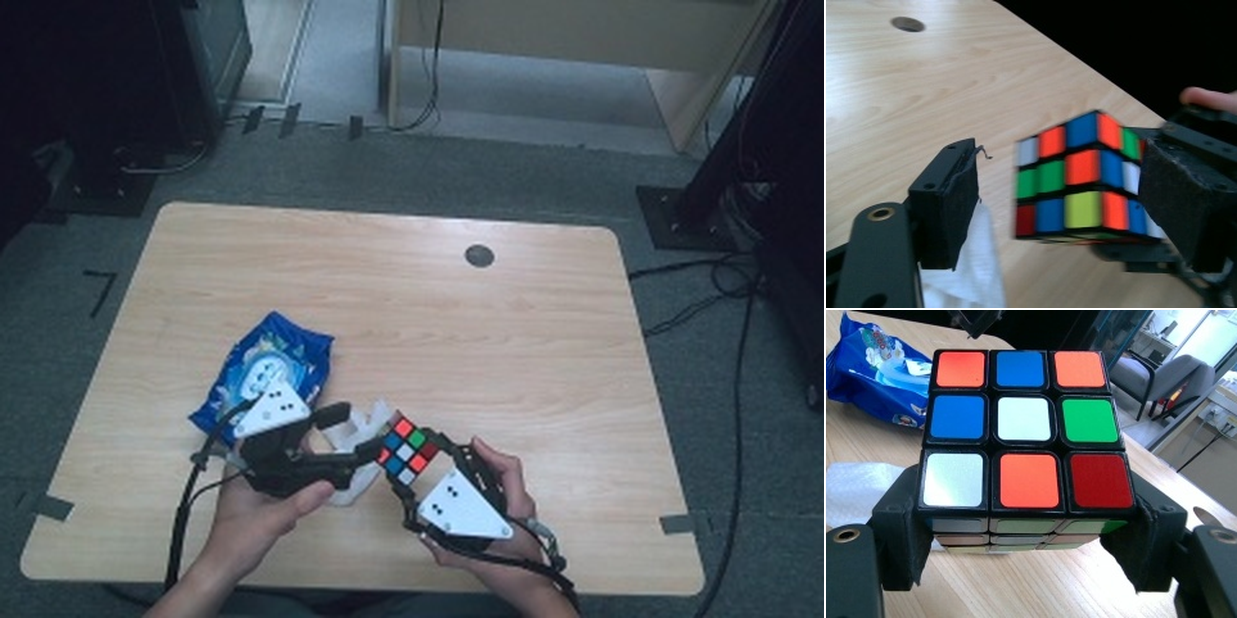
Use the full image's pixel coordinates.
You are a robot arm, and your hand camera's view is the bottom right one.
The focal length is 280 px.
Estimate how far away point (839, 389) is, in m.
0.225
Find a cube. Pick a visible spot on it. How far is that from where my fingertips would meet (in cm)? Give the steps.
Where the fingertips would meet: pixel (1014, 480), depth ≈ 11.2 cm
Cube: pixel (1026, 431), depth ≈ 7.8 cm
Forward = object depth − fingertip depth = 7.8 − 11.2 = -3.4 cm
Right of the fingertips ≈ 0.1 cm
Down from the fingertips ≈ -1.6 cm
Total distance = √(forward² + right² + down²) = √((-3.4)² + 0.1² + (-1.6)²) = 3.8 cm
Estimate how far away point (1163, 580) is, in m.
0.073
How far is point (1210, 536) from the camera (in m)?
0.061
